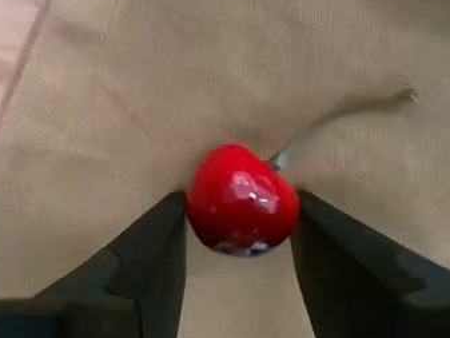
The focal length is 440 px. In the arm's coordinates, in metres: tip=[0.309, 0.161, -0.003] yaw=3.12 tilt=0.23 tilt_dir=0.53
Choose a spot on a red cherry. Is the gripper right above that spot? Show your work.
Red cherry: at (243, 201)
Spot straight below the gripper: (245, 207)
Gap right in the picture: about 0.001 m
Gap up in the picture: about 0.011 m
Picture right, in the arm's axes = (cos(yaw), sin(yaw)) = (cos(3.12), sin(3.12)) = (-1.000, 0.022)
Picture up, in the arm's axes = (-sin(yaw), cos(yaw)) = (-0.022, -1.000)
Move = gap right * picture right + gap up * picture up = 0.001 * (-1.000, 0.022) + 0.011 * (-0.022, -1.000) = (-0.001, -0.011) m
Goal = tip + move = (0.309, 0.161) + (-0.001, -0.011) = (0.308, 0.150) m
Length of the move = sqrt((-0.001)^2 + (-0.011)^2) = 0.011 m
Lined up (within 0.02 m)? 0.011 < 0.02, so yes
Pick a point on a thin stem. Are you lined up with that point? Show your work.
Thin stem: at (342, 112)
Spot straight below the gripper: (245, 207)
Gap right in the picture: about 0.020 m
Gap up in the picture: about 0.026 m
Picture right, in the arm's axes = (cos(yaw), sin(yaw)) = (cos(3.12), sin(3.12)) = (-1.000, 0.022)
Picture up, in the arm's axes = (-sin(yaw), cos(yaw)) = (-0.022, -1.000)
Move = gap right * picture right + gap up * picture up = 0.020 * (-1.000, 0.022) + 0.026 * (-0.022, -1.000) = (-0.021, -0.026) m
Goal = tip + move = (0.309, 0.161) + (-0.021, -0.026) = (0.288, 0.135) m
Length of the move = sqrt((-0.021)^2 + (-0.026)^2) = 0.033 m
Lined up (within 0.02 m)? 0.033 >= 0.02, so no
